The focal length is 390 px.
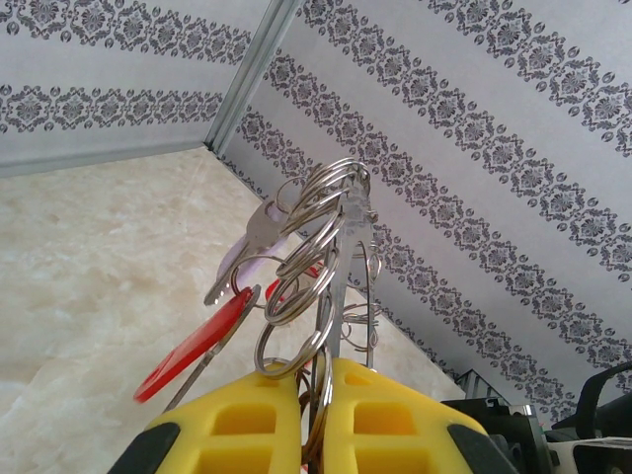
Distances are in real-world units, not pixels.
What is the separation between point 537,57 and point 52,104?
27.57 inches

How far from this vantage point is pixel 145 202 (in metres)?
0.606

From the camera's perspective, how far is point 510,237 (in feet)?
2.190

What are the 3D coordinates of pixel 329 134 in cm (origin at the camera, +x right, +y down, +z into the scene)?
(3.9, -20.8, 76.8)

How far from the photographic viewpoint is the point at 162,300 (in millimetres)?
497

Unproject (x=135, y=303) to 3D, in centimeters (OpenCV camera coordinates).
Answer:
(-21.3, 7.8, 47.4)

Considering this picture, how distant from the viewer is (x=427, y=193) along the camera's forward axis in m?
0.712

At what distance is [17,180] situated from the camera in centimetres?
50.4

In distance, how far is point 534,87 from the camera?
588mm

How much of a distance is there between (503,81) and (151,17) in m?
0.538

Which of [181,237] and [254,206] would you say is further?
[254,206]

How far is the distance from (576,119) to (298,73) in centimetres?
48.3

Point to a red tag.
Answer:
(193, 342)

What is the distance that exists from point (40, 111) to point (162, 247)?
0.794 ft

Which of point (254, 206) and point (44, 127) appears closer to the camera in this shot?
point (44, 127)

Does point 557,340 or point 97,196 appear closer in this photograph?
point 97,196

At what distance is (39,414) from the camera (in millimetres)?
344

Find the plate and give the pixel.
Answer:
(342, 267)

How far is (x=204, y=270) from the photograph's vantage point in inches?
22.63
